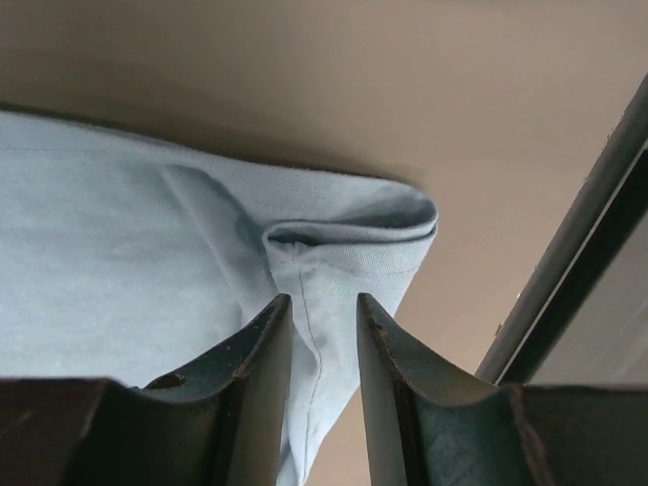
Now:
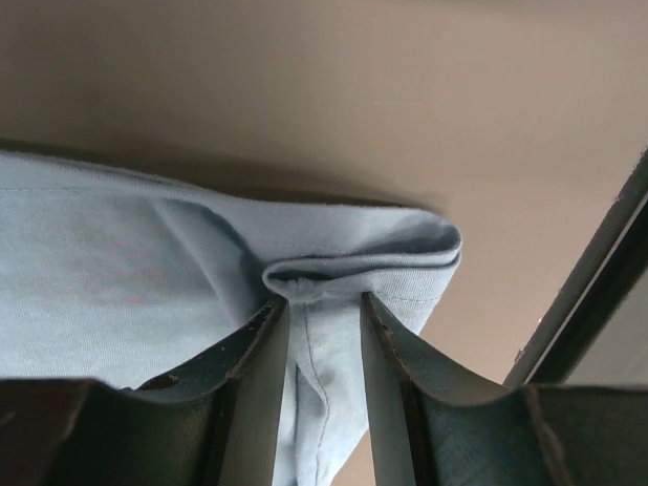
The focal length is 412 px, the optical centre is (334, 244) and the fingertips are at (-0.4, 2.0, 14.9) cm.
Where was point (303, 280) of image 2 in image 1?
[299, 244]
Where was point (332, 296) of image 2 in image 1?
[325, 262]
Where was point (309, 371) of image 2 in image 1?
[307, 334]
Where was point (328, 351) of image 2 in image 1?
[322, 315]
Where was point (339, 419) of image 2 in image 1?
[329, 379]
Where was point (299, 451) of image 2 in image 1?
[291, 408]
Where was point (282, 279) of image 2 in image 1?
[280, 241]
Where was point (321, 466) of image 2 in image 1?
[311, 423]
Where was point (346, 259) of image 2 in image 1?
[336, 226]
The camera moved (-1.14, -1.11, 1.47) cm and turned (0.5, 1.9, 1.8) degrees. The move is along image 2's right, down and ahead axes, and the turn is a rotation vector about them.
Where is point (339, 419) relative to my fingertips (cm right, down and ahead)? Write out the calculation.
Same point in image 1: (329, 379)
Lens distortion: small
With the camera's turn undone = (329, 379) rotated by (-0.5, -1.9, -1.8) degrees = (320, 383)
Disparity in y = 383 - 419 = -36 px
Pixels from centre = 383 - 244 = 139 px
Depth = (focal length * move down - pixels from centre * move ahead) / disparity = (412 * (-1.11) - 139 * 1.47) / (-36) = (-457.32 - 204.33) / (-36) = -661.65 / (-36) = 18.4 cm
Right of the camera = (x - centre x) * depth / focal length = (339 - 334) * 18.4 / 412 = 0.2 cm
Down from the camera = (y - centre y) * depth / focal length = (419 - 244) * 18.4 / 412 = 7.8 cm
From the fingertips = (right, down, depth) - fingertips = (0.2, 7.8, 18.4) - (-0.4, 2.0, 14.9) = (0.6, 5.8, 3.5) cm
Between the fingers? no
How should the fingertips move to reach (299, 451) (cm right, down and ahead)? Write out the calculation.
Same point in image 1: (291, 408)
Lens distortion: small
With the camera's turn undone = (291, 408) rotated by (-0.5, -1.9, -1.8) degrees = (282, 414)
Disparity in y = 414 - 451 = -37 px
Pixels from centre = 414 - 244 = 170 px
Depth = (focal length * move down - pixels from centre * move ahead) / disparity = (412 * (-1.11) - 170 * 1.47) / (-37) = (-457.32 - 249.9) / (-37) = -707.22 / (-37) = 19.1 cm
Right of the camera = (x - centre x) * depth / focal length = (299 - 334) * 19.1 / 412 = -1.6 cm
Down from the camera = (y - centre y) * depth / focal length = (451 - 244) * 19.1 / 412 = 9.6 cm
From the fingertips = (right, down, depth) - fingertips = (-1.6, 9.6, 19.1) - (-0.4, 2.0, 14.9) = (-1.2, 7.6, 4.2) cm
Between the fingers? no
